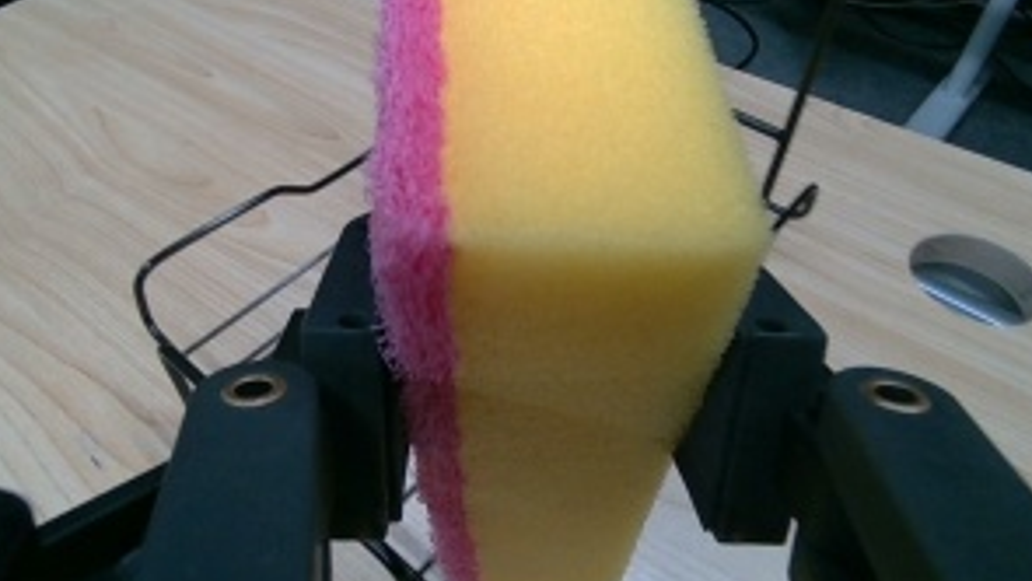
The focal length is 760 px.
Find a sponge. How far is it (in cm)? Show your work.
Location: (568, 218)
Endpoints: (372, 210), (764, 210)
Span in pixels = 764 - 372 = 392 px
Real span ≈ 2.5 cm
Distance = focal length × real span / span in pixels = 760 × 2.5 / 392 = 4.8 cm
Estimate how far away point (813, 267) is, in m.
0.31
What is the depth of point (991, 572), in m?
0.05
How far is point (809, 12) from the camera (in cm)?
174.0
